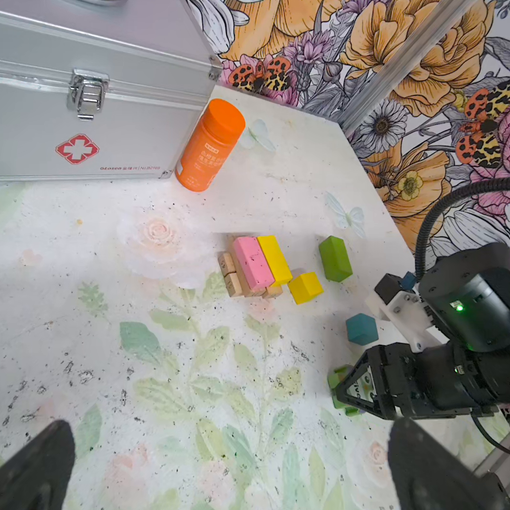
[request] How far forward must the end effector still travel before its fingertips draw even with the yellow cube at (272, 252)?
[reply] ~12.1 inches.
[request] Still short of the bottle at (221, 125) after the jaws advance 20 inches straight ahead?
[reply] Nope.
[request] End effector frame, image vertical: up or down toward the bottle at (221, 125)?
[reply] Up.
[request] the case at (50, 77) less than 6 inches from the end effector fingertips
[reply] Nope.
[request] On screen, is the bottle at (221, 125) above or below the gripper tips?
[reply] Above.
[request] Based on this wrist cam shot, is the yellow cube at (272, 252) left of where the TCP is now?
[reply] Nope.
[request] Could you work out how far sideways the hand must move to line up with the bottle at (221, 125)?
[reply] Left: 0.4 inches.
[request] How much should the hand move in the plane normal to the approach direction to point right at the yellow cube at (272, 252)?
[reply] Right: 2.1 inches / down: 3.7 inches.
